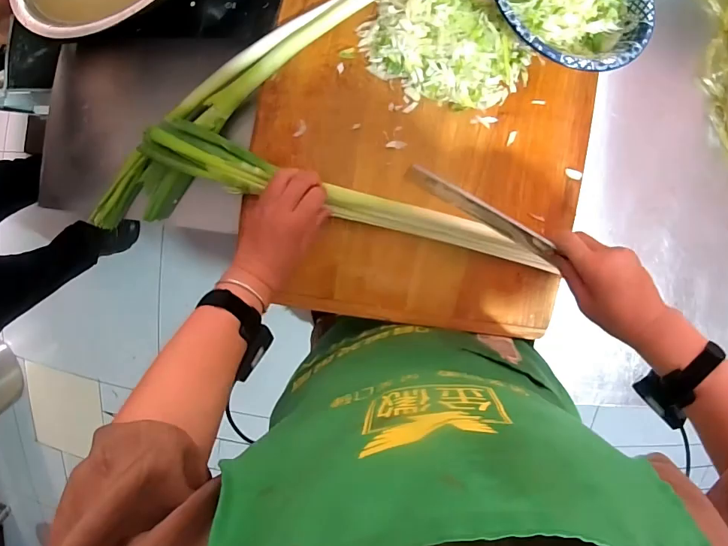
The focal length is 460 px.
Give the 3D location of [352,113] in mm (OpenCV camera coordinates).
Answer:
(-18, -198, 551)

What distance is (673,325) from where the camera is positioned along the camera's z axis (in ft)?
1.152

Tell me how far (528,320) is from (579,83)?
331 mm

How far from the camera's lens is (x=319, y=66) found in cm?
53.9

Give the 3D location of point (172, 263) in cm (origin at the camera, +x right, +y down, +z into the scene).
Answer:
(-61.4, -3.1, 139.1)

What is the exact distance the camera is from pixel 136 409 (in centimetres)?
35.0

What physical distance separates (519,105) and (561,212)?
0.498ft

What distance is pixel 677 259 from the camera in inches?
24.02

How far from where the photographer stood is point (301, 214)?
497mm

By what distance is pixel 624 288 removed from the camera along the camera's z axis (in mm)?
382

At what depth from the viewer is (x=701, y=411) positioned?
1.063 feet

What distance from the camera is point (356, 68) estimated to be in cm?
53.7

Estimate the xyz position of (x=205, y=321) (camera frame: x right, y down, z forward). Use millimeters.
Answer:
(-150, 44, 418)

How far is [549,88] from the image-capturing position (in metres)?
0.534

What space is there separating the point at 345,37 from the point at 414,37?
0.292ft
